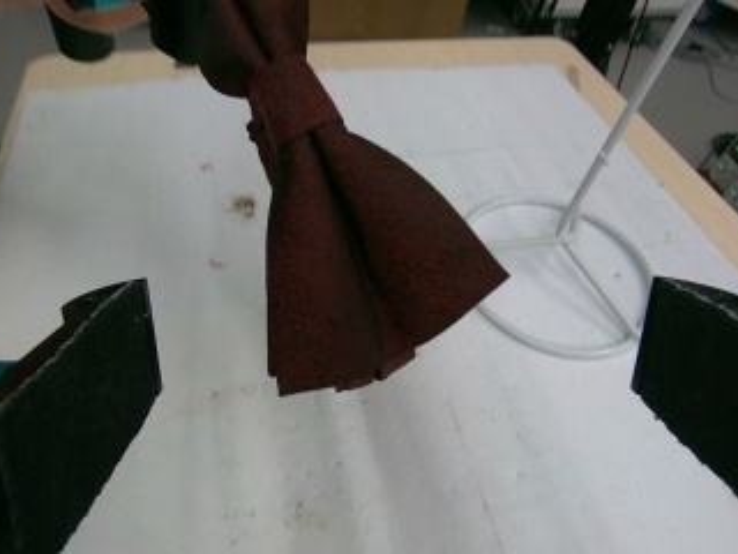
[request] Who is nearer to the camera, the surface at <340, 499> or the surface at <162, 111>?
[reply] The surface at <340, 499>
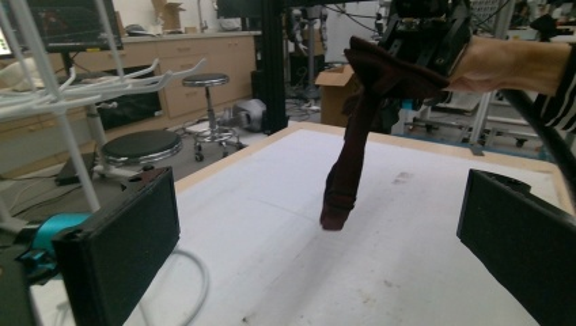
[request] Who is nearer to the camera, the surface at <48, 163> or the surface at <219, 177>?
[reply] The surface at <219, 177>
